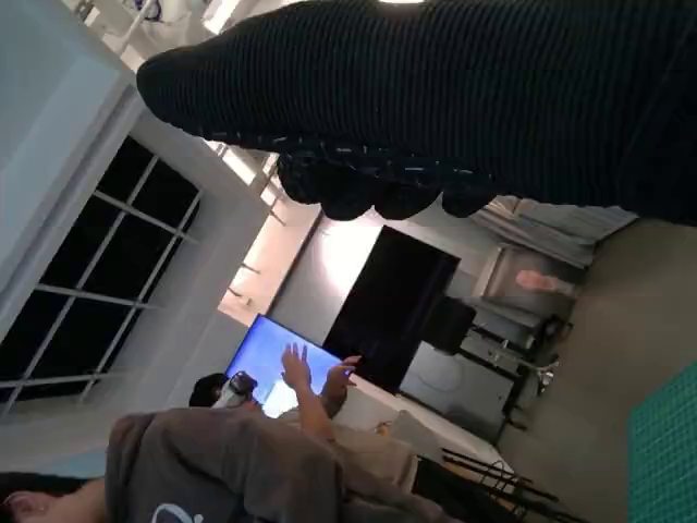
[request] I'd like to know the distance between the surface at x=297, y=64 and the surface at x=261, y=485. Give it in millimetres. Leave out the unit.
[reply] 583
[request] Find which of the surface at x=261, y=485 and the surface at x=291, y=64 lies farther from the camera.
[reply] surface at x=261, y=485
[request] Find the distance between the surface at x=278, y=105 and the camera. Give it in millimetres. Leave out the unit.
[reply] 77
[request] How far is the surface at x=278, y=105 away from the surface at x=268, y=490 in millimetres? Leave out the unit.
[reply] 573
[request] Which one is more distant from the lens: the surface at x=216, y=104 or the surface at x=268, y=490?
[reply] surface at x=268, y=490
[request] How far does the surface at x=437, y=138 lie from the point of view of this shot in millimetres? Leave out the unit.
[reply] 68
